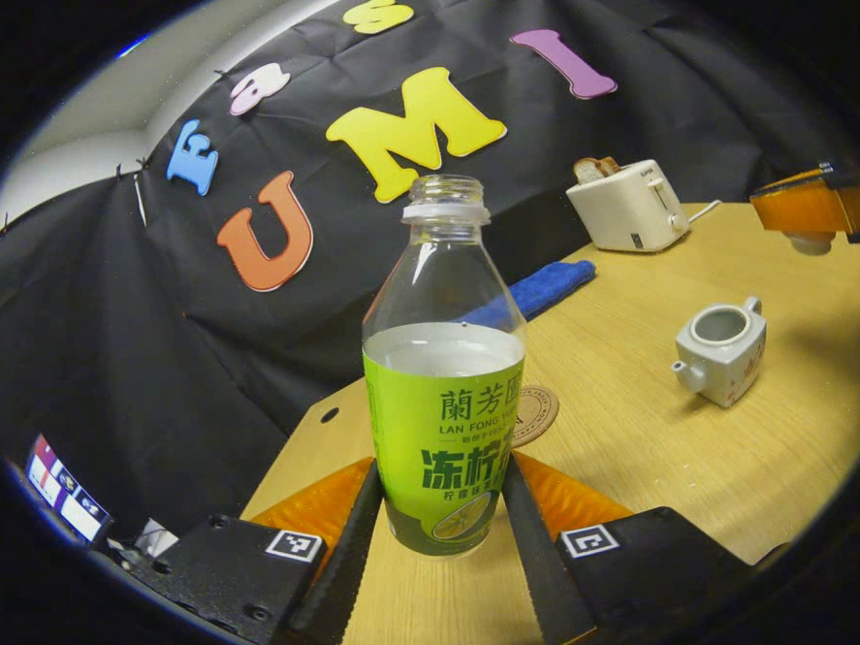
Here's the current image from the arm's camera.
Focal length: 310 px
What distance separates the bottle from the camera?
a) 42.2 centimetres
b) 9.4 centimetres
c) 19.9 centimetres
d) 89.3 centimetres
b) 9.4 centimetres
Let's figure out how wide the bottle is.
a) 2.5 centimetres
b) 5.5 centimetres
b) 5.5 centimetres
